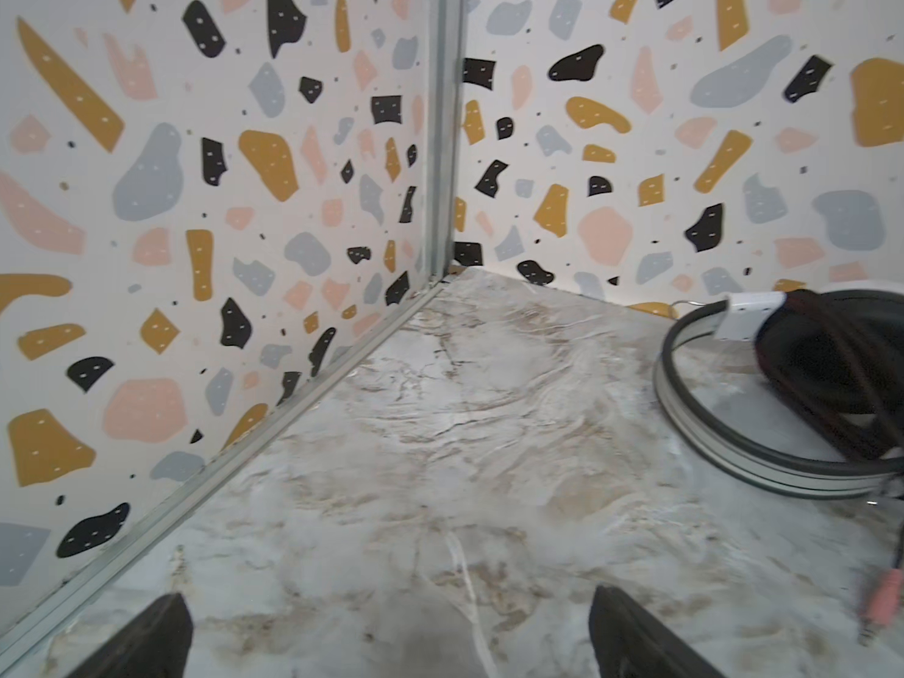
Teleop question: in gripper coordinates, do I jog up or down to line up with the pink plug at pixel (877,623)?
down
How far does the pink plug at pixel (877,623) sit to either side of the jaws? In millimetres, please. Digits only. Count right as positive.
+253
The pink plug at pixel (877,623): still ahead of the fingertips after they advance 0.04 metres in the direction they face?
yep
